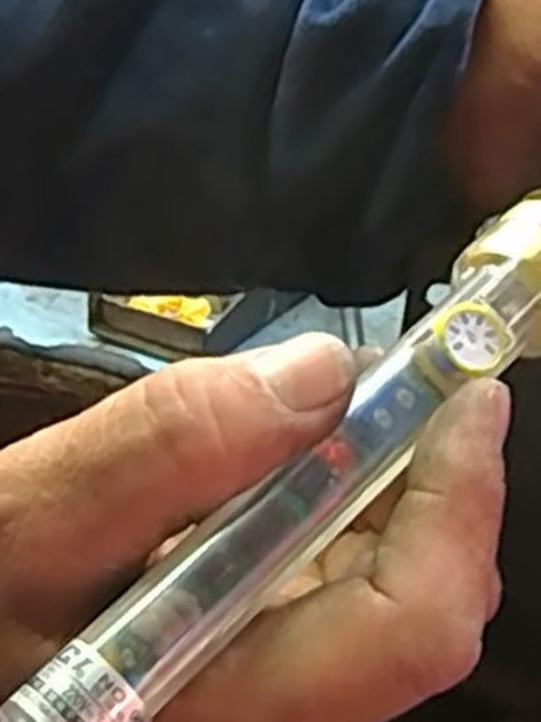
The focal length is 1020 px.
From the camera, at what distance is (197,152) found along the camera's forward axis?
1.041 feet

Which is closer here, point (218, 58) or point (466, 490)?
point (466, 490)

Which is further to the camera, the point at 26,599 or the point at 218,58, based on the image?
the point at 218,58

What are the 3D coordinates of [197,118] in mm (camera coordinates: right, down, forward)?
(-22, -69, 314)

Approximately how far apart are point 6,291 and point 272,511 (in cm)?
41.6

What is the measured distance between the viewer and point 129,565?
175mm

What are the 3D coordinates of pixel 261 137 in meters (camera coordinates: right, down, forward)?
(-0.003, -0.063, 0.312)

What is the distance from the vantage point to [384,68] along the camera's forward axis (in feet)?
0.99

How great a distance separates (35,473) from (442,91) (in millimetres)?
174

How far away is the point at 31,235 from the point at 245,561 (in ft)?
0.73

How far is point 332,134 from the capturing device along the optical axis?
1.006ft

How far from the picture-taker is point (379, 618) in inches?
6.44

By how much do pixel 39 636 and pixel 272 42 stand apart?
0.20m

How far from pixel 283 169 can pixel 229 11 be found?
0.151 feet

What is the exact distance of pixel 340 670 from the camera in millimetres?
162

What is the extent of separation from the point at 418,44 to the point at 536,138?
0.04 meters

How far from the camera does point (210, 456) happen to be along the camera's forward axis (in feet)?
0.54

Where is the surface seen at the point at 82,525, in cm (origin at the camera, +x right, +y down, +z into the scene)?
(-3.2, 2.8, 16.9)

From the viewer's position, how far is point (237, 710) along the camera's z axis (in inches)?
6.49

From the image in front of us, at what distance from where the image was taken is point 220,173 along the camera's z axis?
31.8 centimetres
